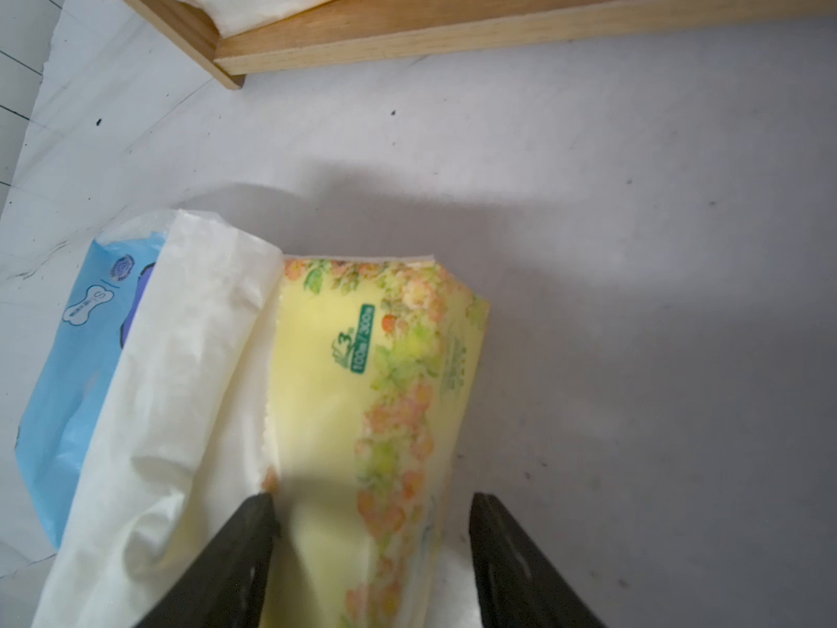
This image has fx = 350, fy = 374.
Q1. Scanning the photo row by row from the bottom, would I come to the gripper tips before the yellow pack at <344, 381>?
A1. yes

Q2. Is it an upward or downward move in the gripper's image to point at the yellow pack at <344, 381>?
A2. up

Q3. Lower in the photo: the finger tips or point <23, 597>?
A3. point <23, 597>

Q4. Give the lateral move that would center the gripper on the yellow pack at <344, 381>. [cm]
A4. left by 0.7

